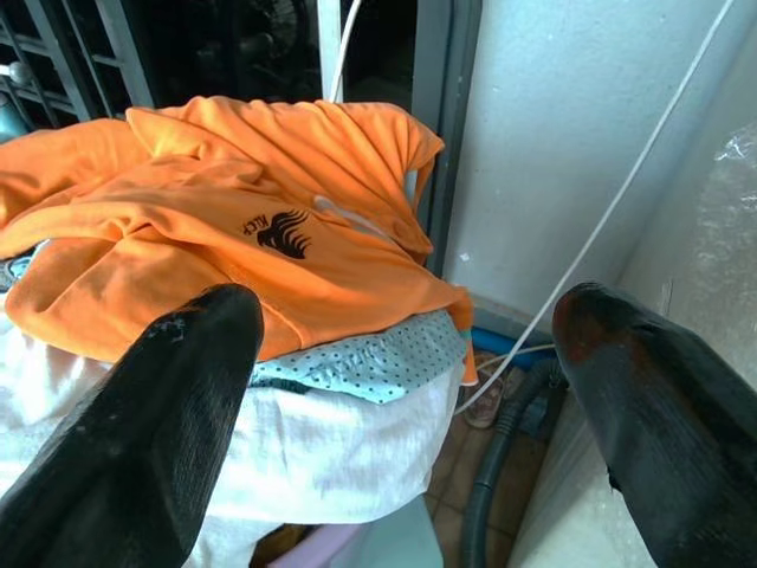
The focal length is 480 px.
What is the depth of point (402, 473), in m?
0.242
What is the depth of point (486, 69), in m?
0.736
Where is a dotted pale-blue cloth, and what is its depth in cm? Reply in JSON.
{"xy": [367, 361], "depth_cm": 22.4}
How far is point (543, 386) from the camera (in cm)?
92.3
